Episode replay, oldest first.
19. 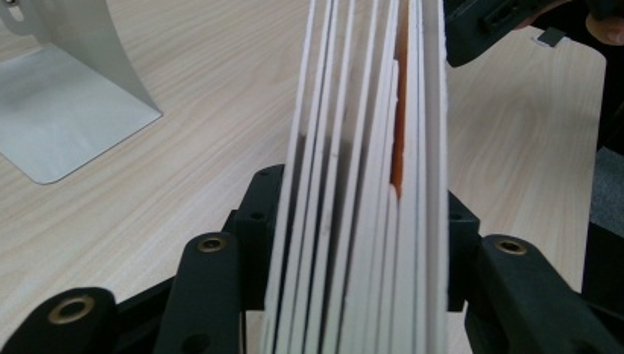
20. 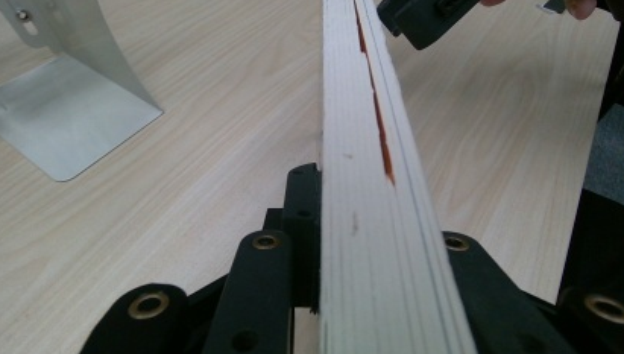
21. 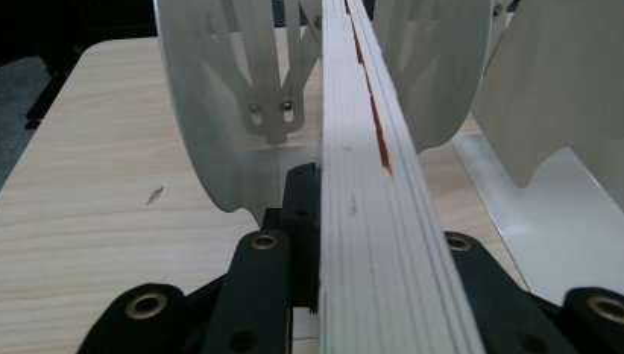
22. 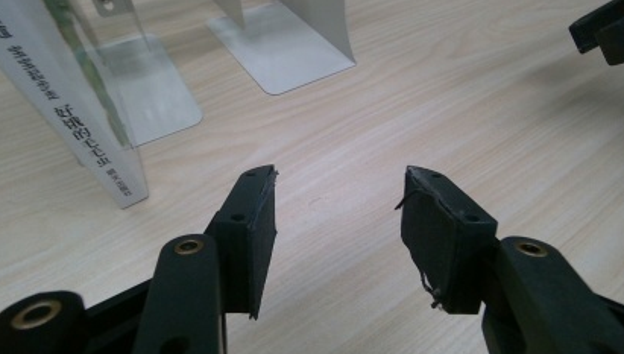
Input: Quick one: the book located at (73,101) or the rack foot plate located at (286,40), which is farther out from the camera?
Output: the rack foot plate
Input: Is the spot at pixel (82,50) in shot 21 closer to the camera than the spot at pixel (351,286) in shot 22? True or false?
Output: false
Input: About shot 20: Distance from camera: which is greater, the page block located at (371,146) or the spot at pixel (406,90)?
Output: the spot at pixel (406,90)
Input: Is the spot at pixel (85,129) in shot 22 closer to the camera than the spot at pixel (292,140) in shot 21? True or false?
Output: true
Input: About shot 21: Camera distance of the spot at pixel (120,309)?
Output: about 60 millimeters
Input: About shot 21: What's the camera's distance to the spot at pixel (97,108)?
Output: about 285 millimeters
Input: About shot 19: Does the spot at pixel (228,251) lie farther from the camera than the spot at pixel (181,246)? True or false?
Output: false
